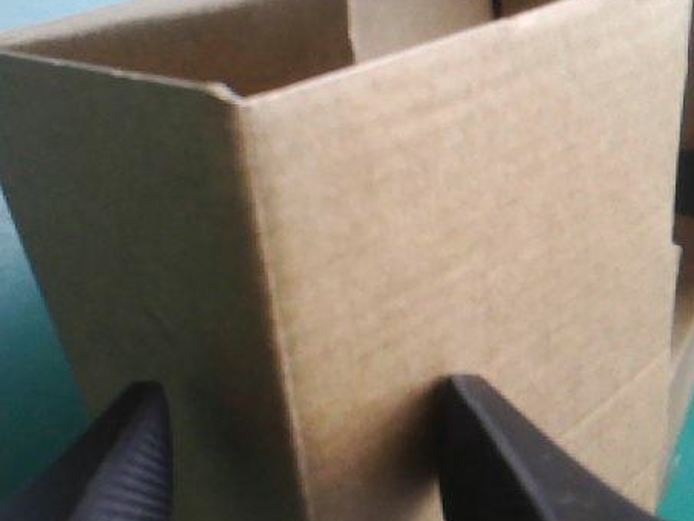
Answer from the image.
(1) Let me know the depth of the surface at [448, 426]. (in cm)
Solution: 11.4
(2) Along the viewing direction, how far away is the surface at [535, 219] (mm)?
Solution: 129
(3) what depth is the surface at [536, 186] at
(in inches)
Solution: 5.0
